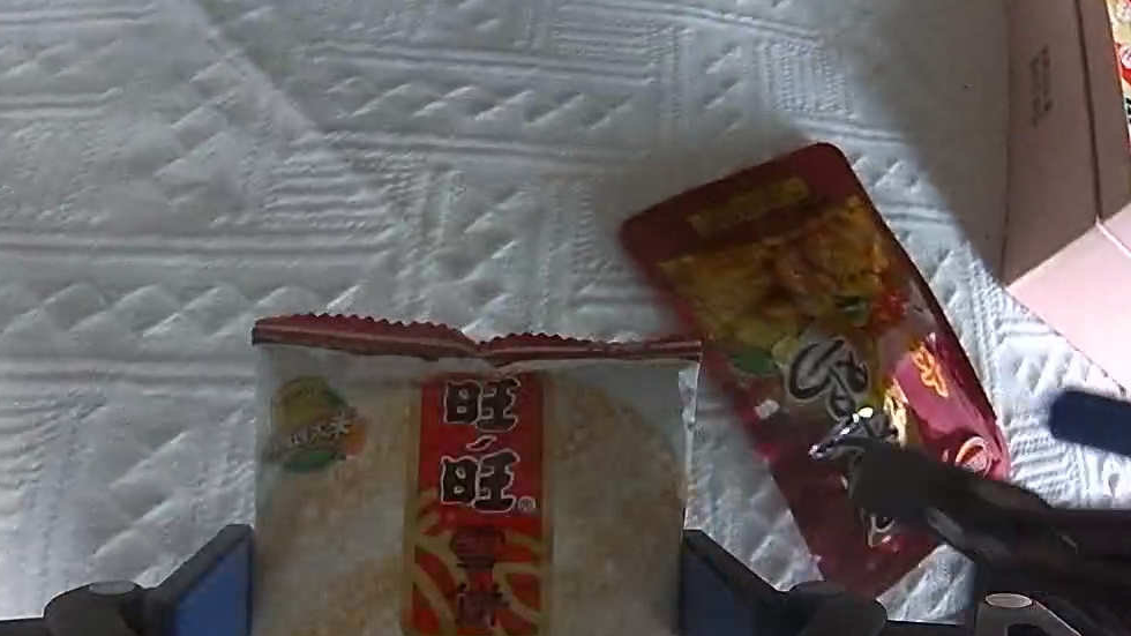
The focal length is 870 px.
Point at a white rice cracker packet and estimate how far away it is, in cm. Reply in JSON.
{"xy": [466, 577], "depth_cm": 12.6}
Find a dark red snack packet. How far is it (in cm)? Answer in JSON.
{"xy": [832, 349], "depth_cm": 22.1}
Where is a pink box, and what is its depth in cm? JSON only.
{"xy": [1088, 260], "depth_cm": 23.5}
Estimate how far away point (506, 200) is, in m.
0.233
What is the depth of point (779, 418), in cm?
21.4
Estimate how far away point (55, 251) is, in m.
0.199
